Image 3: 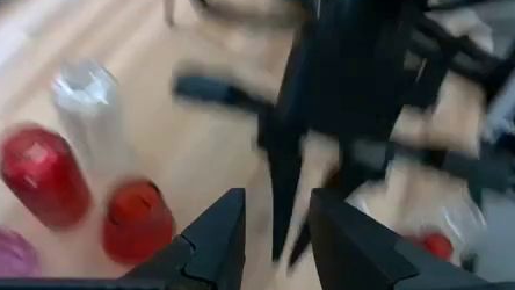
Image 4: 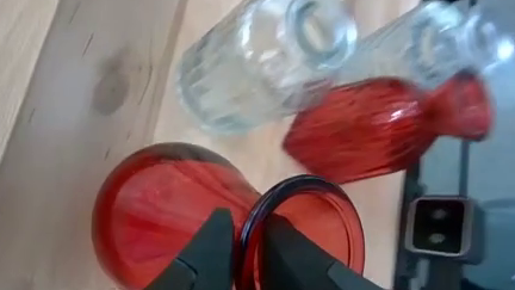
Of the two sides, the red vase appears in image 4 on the right.
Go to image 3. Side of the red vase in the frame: left.
